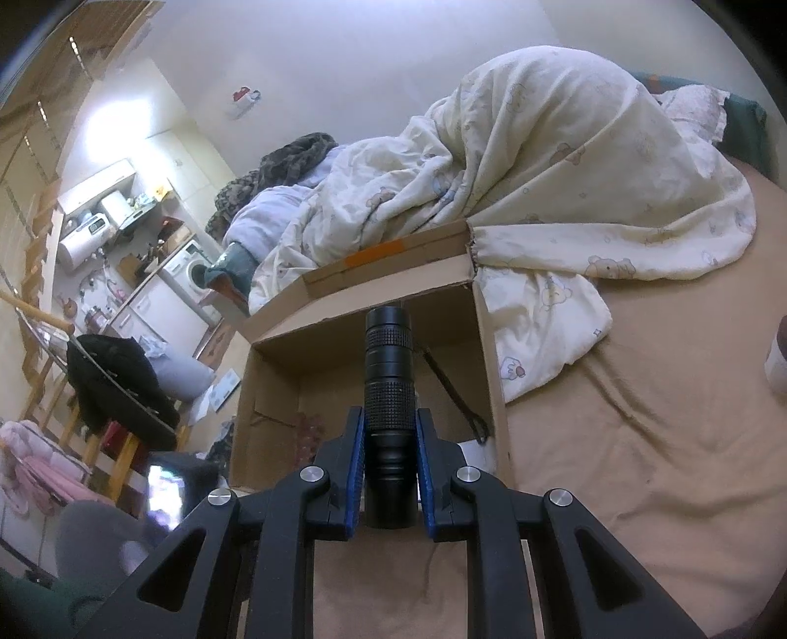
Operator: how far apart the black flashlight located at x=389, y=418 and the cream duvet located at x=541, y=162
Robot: Around 43.2 cm
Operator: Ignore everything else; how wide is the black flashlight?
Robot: Around 2.0 cm
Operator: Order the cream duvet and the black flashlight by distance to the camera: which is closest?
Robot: The black flashlight
